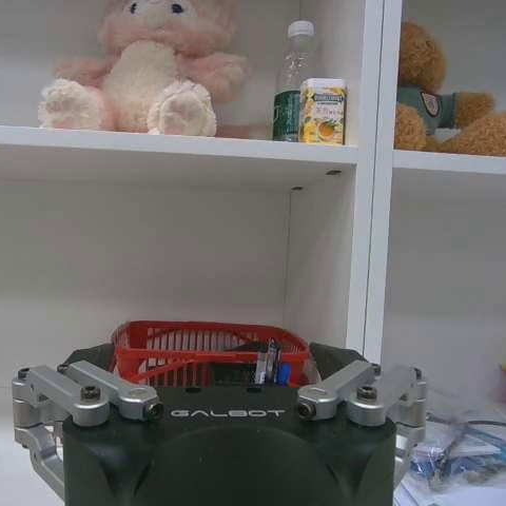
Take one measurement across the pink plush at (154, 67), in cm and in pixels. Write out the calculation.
True size ≈ 24.4 cm
Edge pixels: (56, 67), (246, 67)
Size in the image = 246 - 56 = 190 px
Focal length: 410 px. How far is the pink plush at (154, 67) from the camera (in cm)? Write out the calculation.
Distance from the camera = focal length · true size / size in the image = 410 · 24.4 / 190 = 52.7 cm
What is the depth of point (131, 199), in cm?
64.0
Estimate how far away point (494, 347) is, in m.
0.68
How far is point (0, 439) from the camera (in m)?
0.48
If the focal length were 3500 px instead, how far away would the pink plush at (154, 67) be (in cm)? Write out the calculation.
Distance from the camera = focal length · true size / size in the image = 3500 · 24.4 / 190 = 449.5 cm
